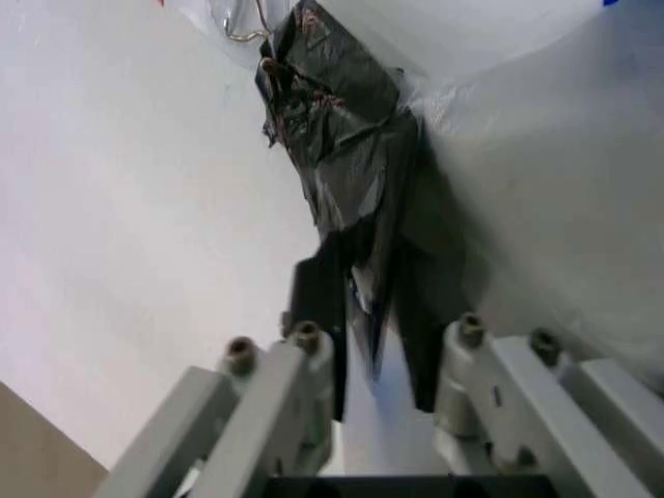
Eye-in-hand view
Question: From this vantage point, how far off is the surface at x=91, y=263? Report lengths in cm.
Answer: 30.7

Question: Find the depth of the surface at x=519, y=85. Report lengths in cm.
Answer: 11.9

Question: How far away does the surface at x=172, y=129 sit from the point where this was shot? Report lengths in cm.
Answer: 19.8

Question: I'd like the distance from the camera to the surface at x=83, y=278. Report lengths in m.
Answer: 0.326

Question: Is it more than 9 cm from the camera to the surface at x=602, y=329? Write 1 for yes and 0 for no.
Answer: 1

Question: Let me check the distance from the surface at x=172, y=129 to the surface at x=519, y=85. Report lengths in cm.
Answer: 17.9

